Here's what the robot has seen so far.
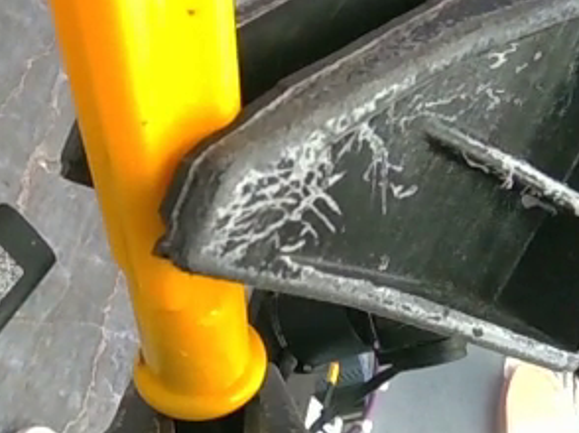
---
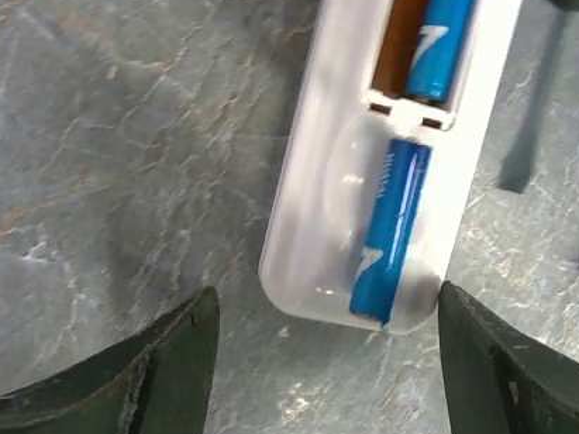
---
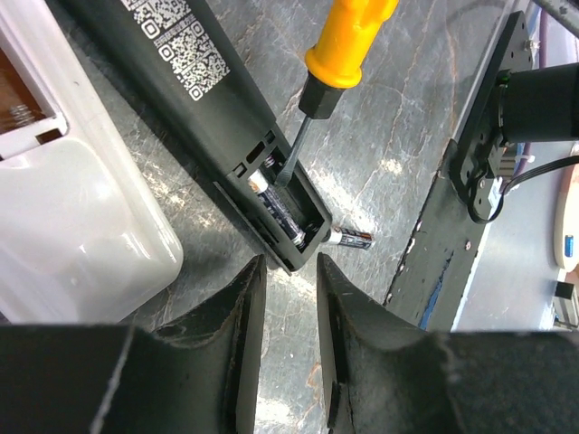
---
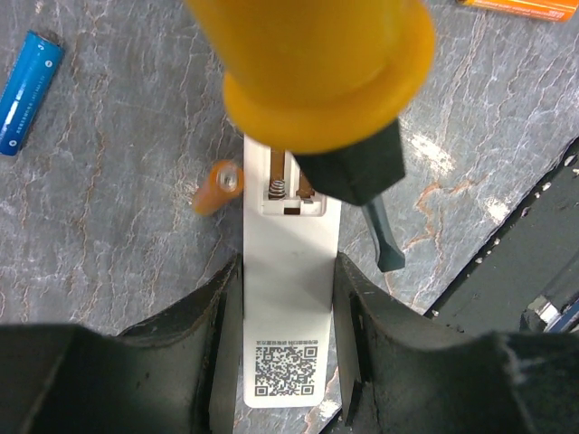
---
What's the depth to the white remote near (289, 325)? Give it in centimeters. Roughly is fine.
14 cm
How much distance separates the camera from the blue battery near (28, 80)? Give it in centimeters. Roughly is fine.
12 cm
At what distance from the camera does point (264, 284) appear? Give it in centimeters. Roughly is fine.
13 cm
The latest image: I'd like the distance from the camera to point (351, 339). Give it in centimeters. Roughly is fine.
9 cm
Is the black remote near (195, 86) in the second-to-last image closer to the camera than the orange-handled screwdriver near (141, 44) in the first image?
No
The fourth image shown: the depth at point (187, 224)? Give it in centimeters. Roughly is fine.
15 cm
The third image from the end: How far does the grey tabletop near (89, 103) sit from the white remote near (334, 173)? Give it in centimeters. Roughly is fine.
6 cm
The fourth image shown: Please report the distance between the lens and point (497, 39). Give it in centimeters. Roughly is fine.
14 cm
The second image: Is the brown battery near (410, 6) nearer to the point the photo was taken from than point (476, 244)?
Yes
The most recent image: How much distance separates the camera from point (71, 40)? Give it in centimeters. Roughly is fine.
12 cm
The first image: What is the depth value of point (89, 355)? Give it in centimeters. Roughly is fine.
38 cm
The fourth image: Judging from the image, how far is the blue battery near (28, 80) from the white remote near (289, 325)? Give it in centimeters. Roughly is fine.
13 cm
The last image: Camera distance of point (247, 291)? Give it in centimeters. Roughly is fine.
13 cm
